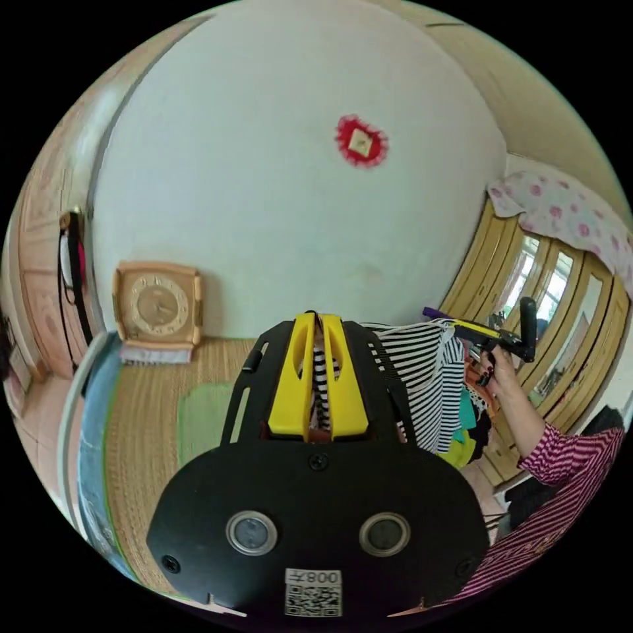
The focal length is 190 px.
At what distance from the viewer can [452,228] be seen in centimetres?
154.8

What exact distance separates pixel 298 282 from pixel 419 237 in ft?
3.805

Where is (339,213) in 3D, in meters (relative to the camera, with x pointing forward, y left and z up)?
(1.052, -0.127, 0.693)

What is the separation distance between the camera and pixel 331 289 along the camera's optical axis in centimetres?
129.7

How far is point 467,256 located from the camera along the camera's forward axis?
1842 mm

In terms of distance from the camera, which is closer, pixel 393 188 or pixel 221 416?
pixel 221 416

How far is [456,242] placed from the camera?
168.5cm

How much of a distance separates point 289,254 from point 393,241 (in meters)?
0.840

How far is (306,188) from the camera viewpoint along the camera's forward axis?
900 millimetres

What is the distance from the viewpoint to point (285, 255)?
1.057m

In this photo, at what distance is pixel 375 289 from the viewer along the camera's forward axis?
147.3 centimetres

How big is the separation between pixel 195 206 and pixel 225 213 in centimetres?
16.8

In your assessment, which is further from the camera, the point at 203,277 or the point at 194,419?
the point at 203,277

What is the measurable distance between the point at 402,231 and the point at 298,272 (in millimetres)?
923

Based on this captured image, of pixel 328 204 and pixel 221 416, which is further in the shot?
pixel 328 204

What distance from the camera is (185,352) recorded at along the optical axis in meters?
0.900

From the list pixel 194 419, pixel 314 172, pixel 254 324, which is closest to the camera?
pixel 194 419

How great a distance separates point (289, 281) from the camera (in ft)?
3.771

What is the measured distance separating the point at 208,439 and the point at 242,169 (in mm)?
1297

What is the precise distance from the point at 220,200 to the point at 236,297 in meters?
0.559

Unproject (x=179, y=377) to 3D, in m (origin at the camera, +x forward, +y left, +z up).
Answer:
(0.781, 0.734, -0.285)

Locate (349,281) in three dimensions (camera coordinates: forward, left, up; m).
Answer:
(1.328, -0.215, 0.300)

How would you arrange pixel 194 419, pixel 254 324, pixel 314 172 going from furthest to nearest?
pixel 254 324
pixel 314 172
pixel 194 419
